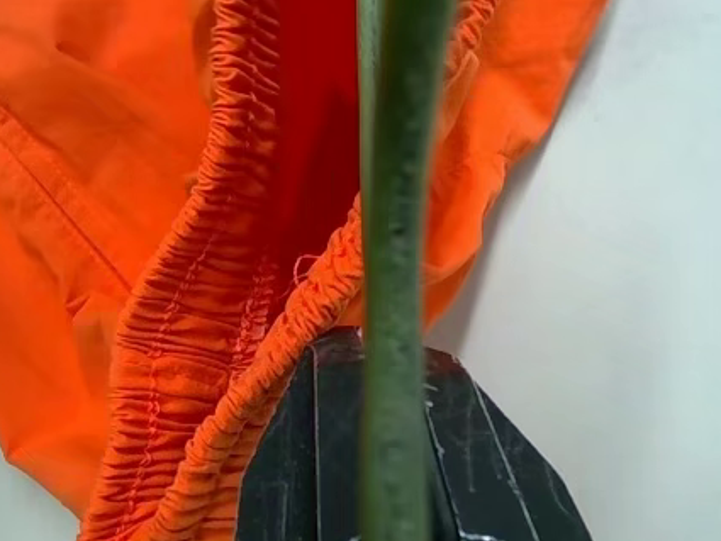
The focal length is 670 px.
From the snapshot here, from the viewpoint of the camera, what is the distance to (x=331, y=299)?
9.8 centimetres

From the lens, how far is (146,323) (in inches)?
4.65

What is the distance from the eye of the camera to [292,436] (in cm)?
6.8

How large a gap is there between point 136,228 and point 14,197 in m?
0.041

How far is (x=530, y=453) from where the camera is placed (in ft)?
0.220

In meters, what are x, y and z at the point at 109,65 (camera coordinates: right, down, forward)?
(-0.082, -0.067, 0.217)

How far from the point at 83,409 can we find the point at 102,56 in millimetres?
114

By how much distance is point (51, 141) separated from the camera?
0.209 meters

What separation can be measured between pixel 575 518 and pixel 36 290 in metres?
0.182

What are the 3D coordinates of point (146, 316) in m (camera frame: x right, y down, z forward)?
(-0.038, 0.008, 0.118)

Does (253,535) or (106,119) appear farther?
(106,119)

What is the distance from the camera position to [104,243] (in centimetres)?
19.8

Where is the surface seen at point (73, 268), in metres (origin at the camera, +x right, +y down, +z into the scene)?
(-0.086, -0.001, 0.197)

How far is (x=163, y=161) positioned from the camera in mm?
208

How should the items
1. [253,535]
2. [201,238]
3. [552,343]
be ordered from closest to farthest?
1. [253,535]
2. [201,238]
3. [552,343]

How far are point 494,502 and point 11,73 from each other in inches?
8.60

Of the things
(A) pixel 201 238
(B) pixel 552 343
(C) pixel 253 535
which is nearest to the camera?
(C) pixel 253 535

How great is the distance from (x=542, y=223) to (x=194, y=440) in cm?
13.1

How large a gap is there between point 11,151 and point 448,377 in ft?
0.616

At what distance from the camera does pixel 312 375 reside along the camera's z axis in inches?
2.89

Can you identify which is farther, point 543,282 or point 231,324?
point 543,282

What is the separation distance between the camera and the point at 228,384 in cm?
12.3

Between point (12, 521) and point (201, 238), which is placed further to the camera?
point (12, 521)
